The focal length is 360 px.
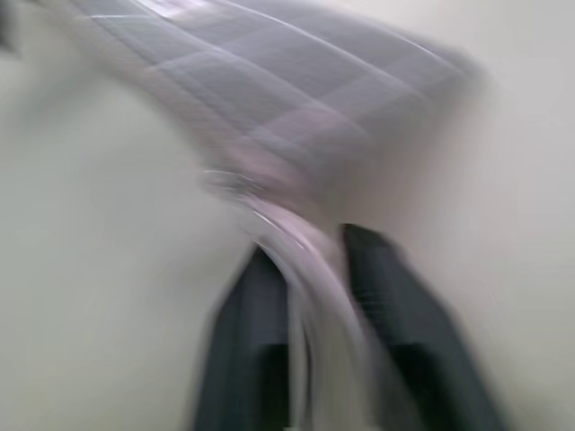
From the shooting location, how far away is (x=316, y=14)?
0.502ft

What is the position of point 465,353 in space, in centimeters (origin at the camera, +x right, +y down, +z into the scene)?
(3.2, 2.5, 6.2)

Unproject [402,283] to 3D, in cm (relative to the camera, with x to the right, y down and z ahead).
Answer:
(2.3, 1.3, 6.8)

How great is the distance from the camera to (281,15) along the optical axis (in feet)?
0.493

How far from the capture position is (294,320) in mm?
63

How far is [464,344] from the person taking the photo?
0.063 meters

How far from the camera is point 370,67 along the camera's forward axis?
133 millimetres

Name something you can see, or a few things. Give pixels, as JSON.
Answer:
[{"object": "pouch", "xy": [297, 145]}]

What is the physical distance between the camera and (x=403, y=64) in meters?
0.136

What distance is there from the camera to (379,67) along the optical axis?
0.133 m

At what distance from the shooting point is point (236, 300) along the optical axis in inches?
2.53
